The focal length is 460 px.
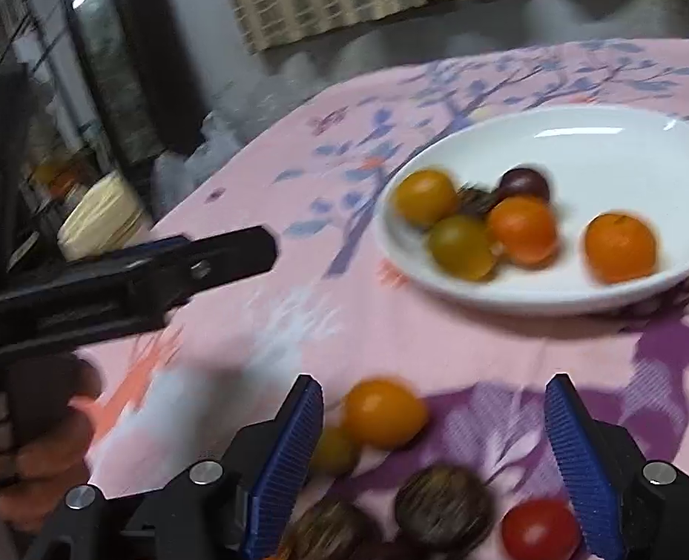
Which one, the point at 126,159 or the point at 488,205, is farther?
the point at 126,159

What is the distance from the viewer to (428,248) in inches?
10.58

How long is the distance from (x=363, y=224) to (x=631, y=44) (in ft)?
1.59

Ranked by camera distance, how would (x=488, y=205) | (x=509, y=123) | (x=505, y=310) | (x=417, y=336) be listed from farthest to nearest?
(x=509, y=123) → (x=488, y=205) → (x=417, y=336) → (x=505, y=310)

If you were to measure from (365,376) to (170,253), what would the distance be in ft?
0.47

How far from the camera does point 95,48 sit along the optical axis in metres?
1.49

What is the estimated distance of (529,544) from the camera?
12.9cm

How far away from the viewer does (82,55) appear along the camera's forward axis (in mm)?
1568

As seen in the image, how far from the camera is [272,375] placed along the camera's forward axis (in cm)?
28.3

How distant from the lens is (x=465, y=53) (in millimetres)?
1063

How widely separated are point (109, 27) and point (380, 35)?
107.1 cm

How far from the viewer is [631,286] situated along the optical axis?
175 millimetres

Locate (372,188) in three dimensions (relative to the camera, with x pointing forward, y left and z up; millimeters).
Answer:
(426, -25, 86)

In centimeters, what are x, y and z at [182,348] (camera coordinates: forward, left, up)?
(34.4, 12.9, -5.3)

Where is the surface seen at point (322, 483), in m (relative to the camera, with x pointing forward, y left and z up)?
(0.209, 0.014, -0.099)

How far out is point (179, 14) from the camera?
4.733 feet

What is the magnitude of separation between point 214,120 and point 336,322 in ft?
4.08

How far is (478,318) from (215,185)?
0.46 meters

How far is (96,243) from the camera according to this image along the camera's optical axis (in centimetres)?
35.3

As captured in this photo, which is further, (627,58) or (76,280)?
(627,58)

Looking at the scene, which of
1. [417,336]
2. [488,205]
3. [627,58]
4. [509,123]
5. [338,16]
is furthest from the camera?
[338,16]

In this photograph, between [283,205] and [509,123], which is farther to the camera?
[283,205]

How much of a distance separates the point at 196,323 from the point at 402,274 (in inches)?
6.97
